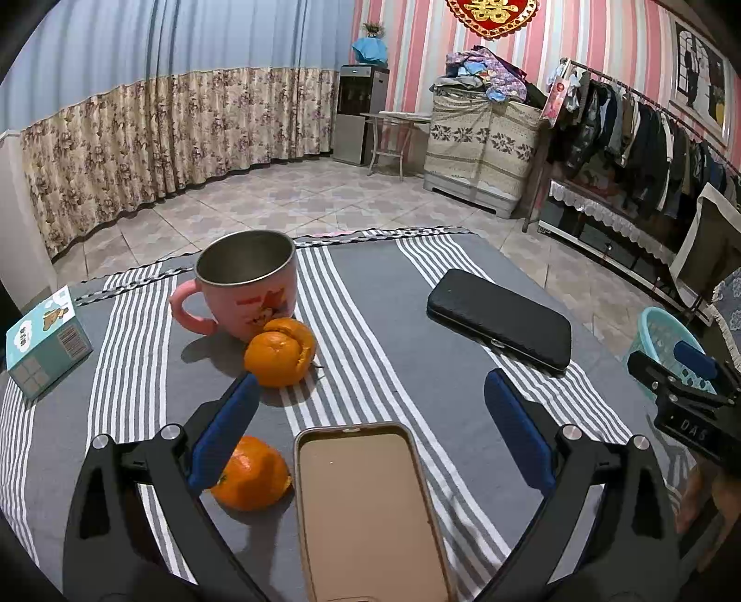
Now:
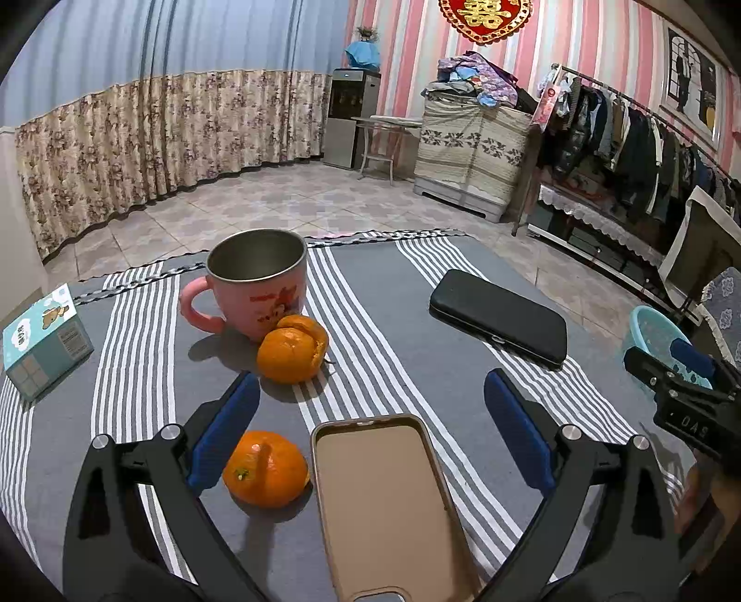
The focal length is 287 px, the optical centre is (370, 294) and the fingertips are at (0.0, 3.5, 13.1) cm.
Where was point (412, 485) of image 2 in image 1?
[395, 495]
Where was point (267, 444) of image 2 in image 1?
[246, 449]
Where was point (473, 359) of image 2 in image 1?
[469, 363]
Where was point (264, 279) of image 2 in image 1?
[249, 282]
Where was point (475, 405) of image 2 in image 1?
[468, 414]
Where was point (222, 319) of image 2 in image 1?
[213, 321]
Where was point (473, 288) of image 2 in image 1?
[473, 289]
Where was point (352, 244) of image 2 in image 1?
[350, 243]
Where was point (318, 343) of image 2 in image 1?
[303, 348]
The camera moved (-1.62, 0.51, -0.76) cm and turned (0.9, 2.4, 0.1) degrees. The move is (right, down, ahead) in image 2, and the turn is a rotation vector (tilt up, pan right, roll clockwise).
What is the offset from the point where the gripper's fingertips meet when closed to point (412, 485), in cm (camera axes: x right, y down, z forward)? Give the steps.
Match in image 1: (395, 495)
Lens distortion: too large to triangulate
Depth by eye ~ 14.5 cm
Right of the camera ~ 2.6 cm
Down from the camera ~ 11.6 cm
Offset = (right, down, depth) - fingertips = (2.6, 11.6, 14.5) - (0.0, 3.5, 13.1) = (2.6, 8.1, 1.4) cm
Would the fingertips close on that exact spot? no
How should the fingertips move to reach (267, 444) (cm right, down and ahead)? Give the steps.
Match in image 1: (246, 449)
Lens distortion: too large to triangulate
Depth by eye ~ 12.6 cm
Right of the camera ~ -5.3 cm
Down from the camera ~ 7.7 cm
Offset = (right, down, depth) - fingertips = (-5.3, 7.7, 12.6) - (0.0, 3.5, 13.1) = (-5.3, 4.2, -0.5) cm
Would the fingertips close on that exact spot? no
